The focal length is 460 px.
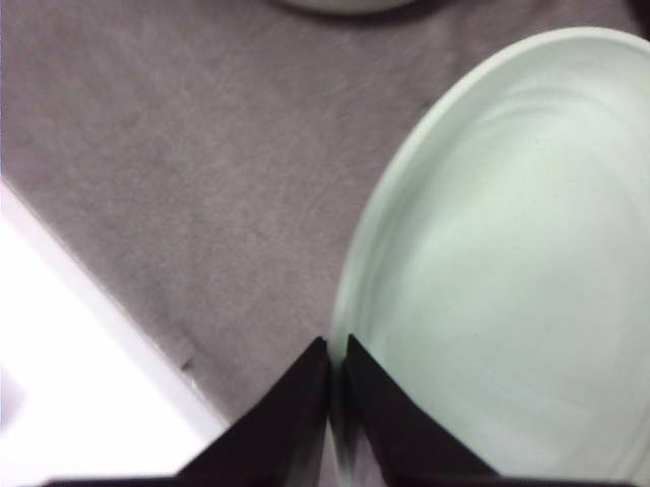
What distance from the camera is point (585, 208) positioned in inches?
6.35

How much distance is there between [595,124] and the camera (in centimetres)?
15.5

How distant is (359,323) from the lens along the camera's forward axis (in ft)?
0.442

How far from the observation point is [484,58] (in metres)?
0.350

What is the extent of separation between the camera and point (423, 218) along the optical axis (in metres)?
0.142

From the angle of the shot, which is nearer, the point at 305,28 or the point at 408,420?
the point at 408,420

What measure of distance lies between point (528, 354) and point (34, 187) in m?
0.305

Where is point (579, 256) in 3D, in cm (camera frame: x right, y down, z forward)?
(8.7, 0.5, 16.3)

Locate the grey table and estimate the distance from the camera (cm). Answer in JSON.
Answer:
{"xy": [172, 153], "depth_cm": 31.2}

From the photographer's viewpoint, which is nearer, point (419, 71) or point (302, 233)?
point (302, 233)

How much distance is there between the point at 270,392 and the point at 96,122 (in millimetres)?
282

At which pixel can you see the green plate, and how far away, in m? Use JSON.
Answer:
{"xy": [509, 274], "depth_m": 0.156}

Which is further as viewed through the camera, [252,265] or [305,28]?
[305,28]

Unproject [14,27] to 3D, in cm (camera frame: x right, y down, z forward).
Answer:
(-21.6, -14.5, 30.8)

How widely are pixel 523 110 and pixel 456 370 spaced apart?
87mm

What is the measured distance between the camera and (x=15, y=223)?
0.965 ft

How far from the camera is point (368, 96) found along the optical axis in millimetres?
333

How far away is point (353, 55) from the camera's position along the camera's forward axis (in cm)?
33.6

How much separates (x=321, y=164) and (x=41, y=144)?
184mm
